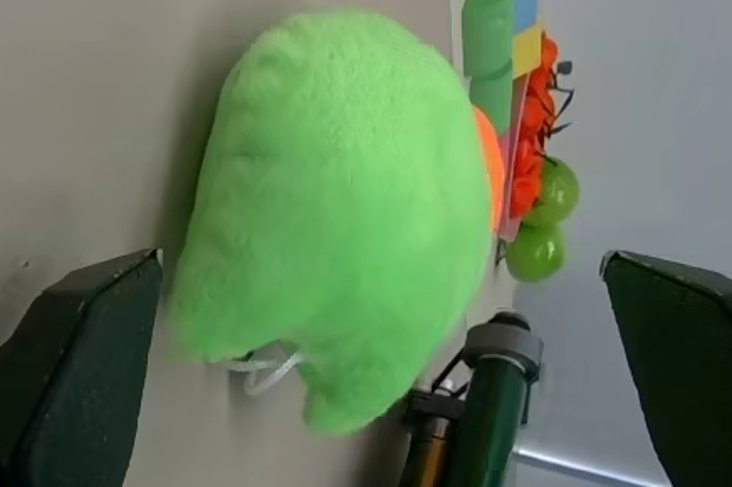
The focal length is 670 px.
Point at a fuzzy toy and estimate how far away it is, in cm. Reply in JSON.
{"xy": [341, 235], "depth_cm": 12.9}
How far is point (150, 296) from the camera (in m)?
0.100
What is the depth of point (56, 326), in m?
0.075
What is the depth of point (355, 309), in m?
0.139
